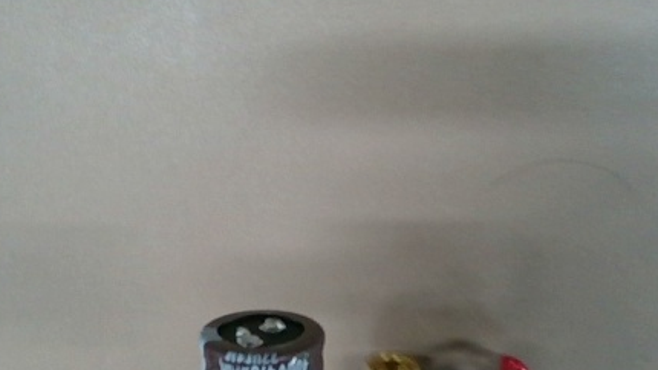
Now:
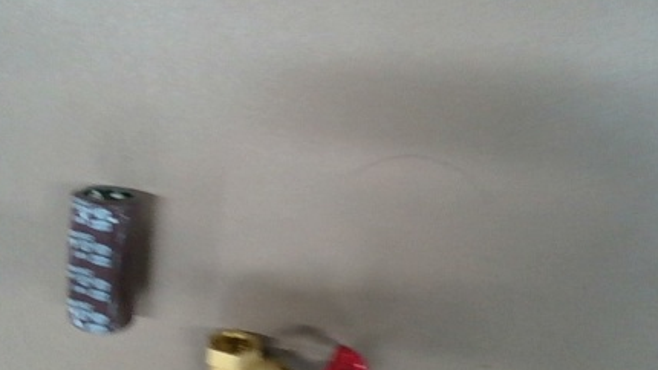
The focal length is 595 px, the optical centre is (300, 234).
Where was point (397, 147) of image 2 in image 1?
[536, 153]
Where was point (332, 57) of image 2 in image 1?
[464, 74]
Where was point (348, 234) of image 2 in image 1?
[494, 245]
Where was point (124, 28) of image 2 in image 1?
[256, 75]
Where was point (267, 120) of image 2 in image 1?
[403, 144]
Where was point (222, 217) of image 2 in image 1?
[367, 245]
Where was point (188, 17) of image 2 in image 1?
[318, 56]
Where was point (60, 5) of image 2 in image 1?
[192, 62]
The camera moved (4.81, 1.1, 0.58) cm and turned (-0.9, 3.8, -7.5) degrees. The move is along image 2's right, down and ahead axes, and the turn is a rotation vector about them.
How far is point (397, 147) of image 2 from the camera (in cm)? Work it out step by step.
Match in image 1: (536, 153)
Lens distortion: small
With the camera's turn undone = (536, 153) rotated by (0.9, -3.8, 7.5) degrees = (501, 174)
Parallax in x = 501 - 397 = 104 px
Pixels from centre = 501 - 300 = 201 px
Depth = (focal length * move right - pixels from centre * move ahead) / parallax = (595 * 4.81 - 201 * 0.58) / 104 = (2861.95 - 116.58) / 104 = 2745.37 / 104 = 26.4 cm
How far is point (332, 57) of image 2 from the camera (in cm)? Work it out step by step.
Match in image 1: (464, 74)
Lens distortion: small
With the camera's turn undone = (464, 74) rotated by (0.9, -3.8, 7.5) degrees = (443, 87)
Parallax in x = 443 - 332 = 111 px
Pixels from centre = 443 - 300 = 143 px
Depth = (focal length * move right - pixels from centre * move ahead) / parallax = (595 * 4.81 - 143 * 0.58) / 111 = (2861.95 - 82.94) / 111 = 2779.01 / 111 = 25.0 cm
